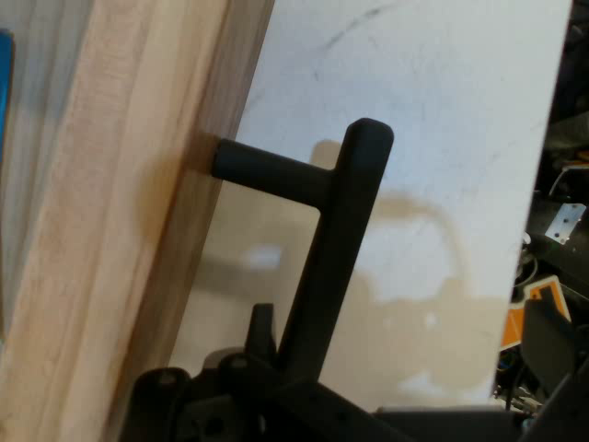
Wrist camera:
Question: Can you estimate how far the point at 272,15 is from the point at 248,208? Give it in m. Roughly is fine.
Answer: 0.09 meters

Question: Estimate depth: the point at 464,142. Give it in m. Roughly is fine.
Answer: 0.25 meters

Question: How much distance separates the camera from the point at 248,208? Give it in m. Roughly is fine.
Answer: 0.25 meters

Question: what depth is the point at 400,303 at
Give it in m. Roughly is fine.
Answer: 0.26 meters

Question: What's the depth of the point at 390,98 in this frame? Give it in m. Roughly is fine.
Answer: 0.25 meters

